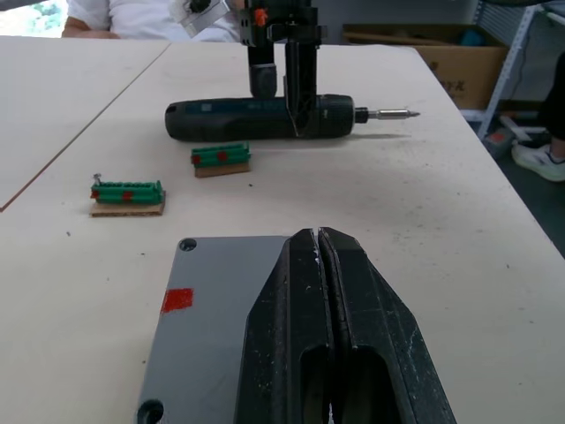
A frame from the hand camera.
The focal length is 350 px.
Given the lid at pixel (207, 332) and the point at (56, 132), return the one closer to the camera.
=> The lid at pixel (207, 332)
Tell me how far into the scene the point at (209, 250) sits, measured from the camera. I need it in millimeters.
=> 150 millimeters
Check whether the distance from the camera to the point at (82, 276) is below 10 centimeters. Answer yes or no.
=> No
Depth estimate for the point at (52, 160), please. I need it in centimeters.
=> 30.1 centimeters
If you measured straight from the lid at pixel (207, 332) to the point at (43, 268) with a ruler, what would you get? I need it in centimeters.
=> 14.8 centimeters
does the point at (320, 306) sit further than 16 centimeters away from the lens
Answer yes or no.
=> No
